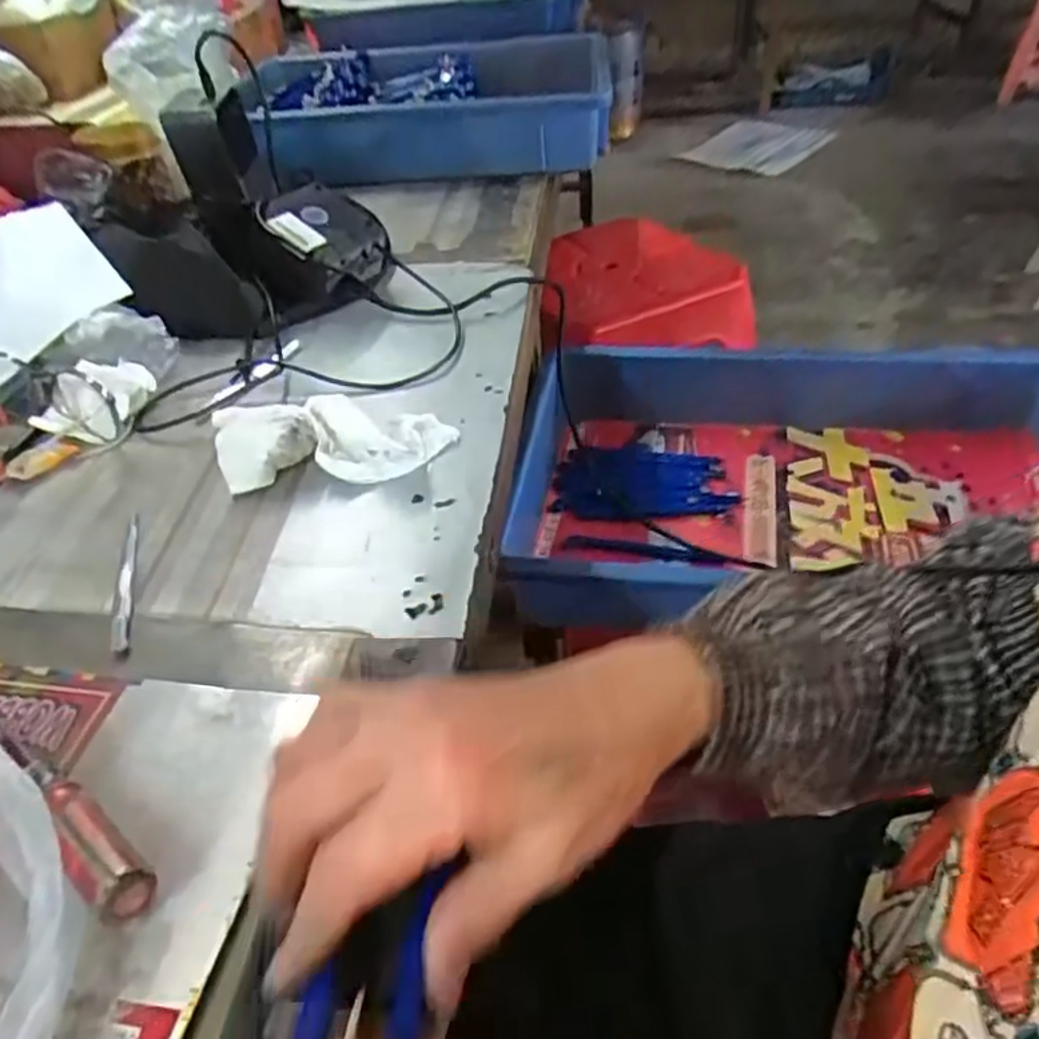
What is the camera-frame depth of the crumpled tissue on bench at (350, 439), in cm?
44.7
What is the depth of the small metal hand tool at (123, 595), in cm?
38.5
